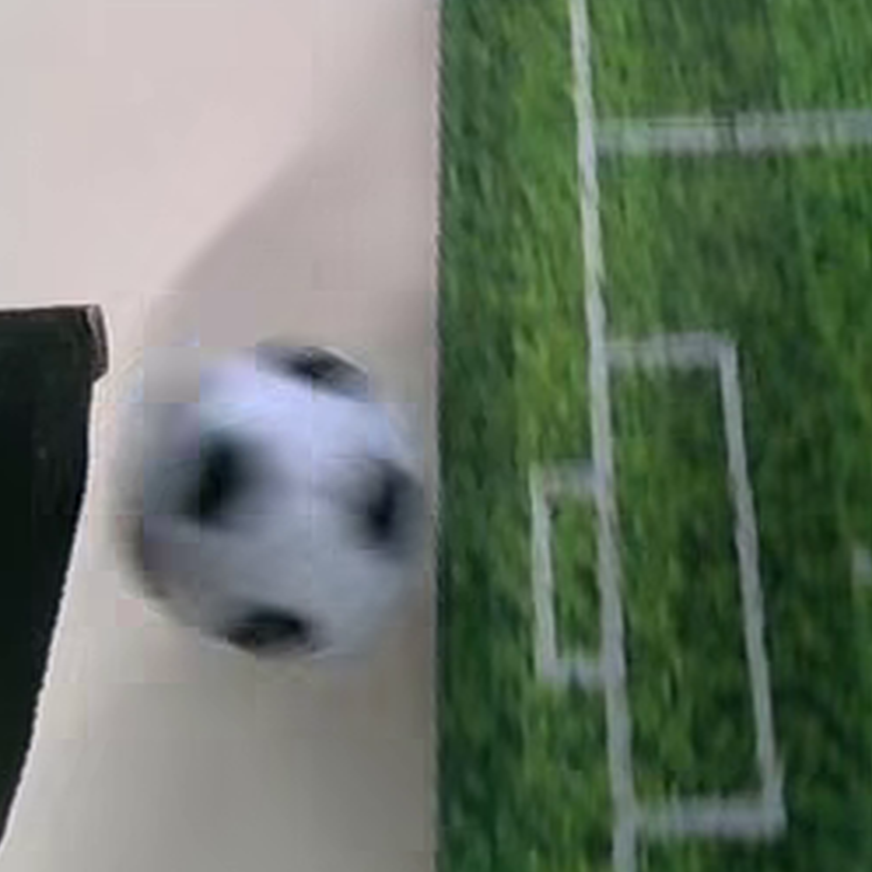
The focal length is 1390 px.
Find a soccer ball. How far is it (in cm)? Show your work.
Location: (274, 499)
Endpoints: (280, 348), (280, 653)
Span in pixels = 653 - 348 = 305 px
Real span ≈ 2.2 cm
Distance = focal length * real span / span in pixels = 1390 * 2.2 / 305 = 10.0 cm
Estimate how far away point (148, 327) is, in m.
0.121
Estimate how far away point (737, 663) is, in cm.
10.3
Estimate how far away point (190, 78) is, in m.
0.133
